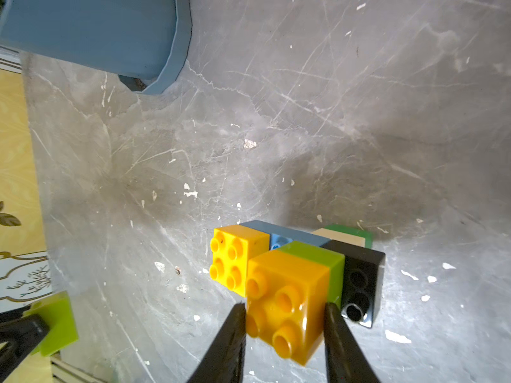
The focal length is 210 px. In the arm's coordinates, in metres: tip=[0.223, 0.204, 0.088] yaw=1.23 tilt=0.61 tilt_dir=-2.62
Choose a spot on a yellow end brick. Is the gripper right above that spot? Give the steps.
Yellow end brick: at (286, 292)
Going straight down, the gripper lands at: (283, 314)
Error right in the picture ≈ 0.010 m
Error up in the picture ≈ 0.019 m
Picture right, in the arm's axes = (cos(yaw), sin(yaw)) = (cos(1.23), sin(1.23)) = (0.334, 0.942)
Picture up, in the arm's axes = (-sin(yaw), cos(yaw)) = (-0.942, 0.334)
Move = error right * picture right + error up * picture up = 0.010 * (0.334, 0.942) + 0.019 * (-0.942, 0.334) = (-0.015, 0.016) m
New position = tip + move = (0.223, 0.204) + (-0.015, 0.016) = (0.208, 0.220) m
Distance to move = sqrt((-0.015)^2 + 0.016^2) = 0.022 m
Lined up (within 0.02 m)? 0.022 >= 0.02, so no
